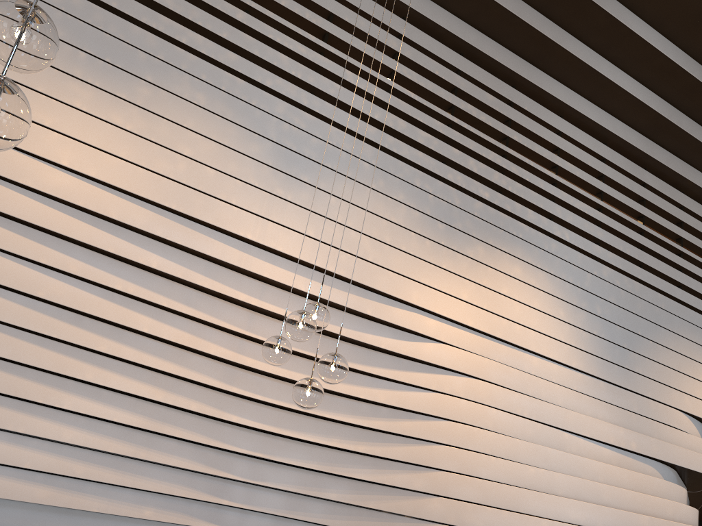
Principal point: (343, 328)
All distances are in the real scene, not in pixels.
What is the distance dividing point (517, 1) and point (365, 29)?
1.32 m

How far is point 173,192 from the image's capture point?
3.62 metres

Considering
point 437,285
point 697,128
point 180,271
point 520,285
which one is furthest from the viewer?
point 697,128

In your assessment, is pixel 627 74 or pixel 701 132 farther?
pixel 701 132

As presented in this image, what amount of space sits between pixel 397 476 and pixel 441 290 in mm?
1396

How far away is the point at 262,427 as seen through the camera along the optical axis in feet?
13.7

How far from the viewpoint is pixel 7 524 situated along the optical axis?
3.44 meters

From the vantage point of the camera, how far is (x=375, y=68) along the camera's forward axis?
472cm

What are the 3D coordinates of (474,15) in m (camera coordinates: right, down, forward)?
(1.07, -2.56, 4.95)

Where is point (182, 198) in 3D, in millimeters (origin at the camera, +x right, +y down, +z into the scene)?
(-973, -785, 3646)

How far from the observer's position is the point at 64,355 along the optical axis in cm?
344

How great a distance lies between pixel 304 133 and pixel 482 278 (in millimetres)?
1741

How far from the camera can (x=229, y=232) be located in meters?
3.79

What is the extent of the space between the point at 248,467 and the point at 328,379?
146cm

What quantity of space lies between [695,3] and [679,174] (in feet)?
5.64

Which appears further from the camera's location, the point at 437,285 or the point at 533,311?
the point at 533,311

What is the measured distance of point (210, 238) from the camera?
3.73 meters

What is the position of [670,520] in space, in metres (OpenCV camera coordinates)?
(2.56, 1.51, 4.74)

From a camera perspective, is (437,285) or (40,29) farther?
(437,285)

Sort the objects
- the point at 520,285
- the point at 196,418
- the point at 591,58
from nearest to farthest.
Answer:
the point at 196,418, the point at 520,285, the point at 591,58

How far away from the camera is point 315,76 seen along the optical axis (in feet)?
13.9

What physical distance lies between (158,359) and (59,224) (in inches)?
37.7

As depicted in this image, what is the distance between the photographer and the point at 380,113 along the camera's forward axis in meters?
4.48
